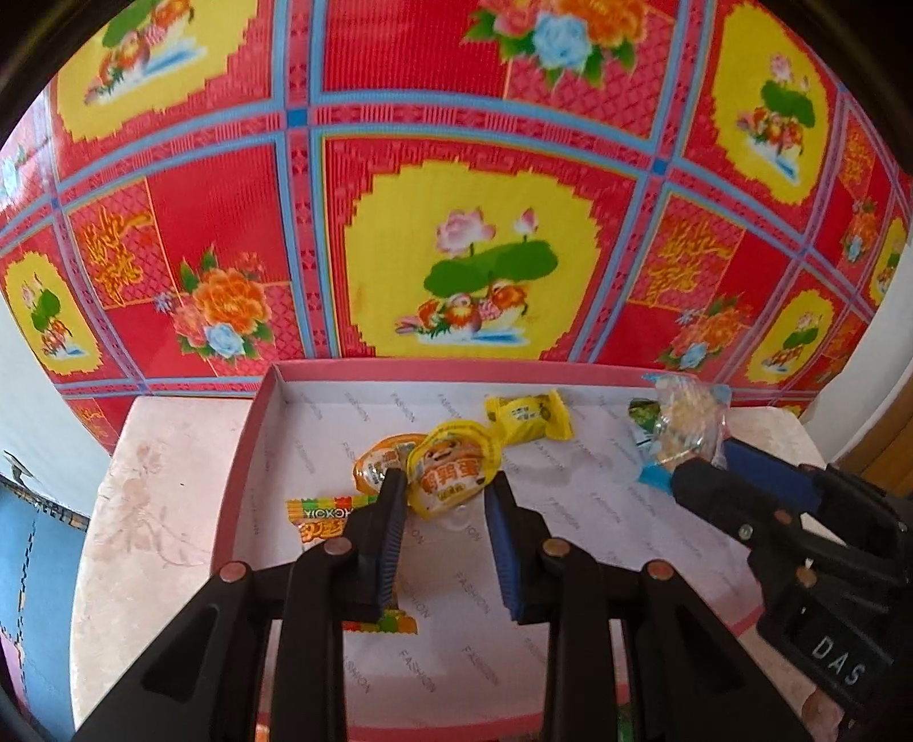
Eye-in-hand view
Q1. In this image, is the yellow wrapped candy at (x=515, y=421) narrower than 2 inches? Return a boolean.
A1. true

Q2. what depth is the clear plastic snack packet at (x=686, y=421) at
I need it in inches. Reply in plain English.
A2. The camera is separated from the clear plastic snack packet at (x=686, y=421) by 4 inches.

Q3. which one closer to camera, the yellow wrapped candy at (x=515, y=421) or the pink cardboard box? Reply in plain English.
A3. Of the yellow wrapped candy at (x=515, y=421) and the pink cardboard box, the lower depth value goes to the pink cardboard box.

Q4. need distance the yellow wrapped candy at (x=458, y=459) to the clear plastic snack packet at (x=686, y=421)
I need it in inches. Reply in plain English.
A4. The Euclidean distance from the yellow wrapped candy at (x=458, y=459) to the clear plastic snack packet at (x=686, y=421) measures 4 inches.

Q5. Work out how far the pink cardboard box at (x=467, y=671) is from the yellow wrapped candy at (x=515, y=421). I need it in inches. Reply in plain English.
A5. The segment joining the pink cardboard box at (x=467, y=671) and the yellow wrapped candy at (x=515, y=421) has a length of 5 inches.

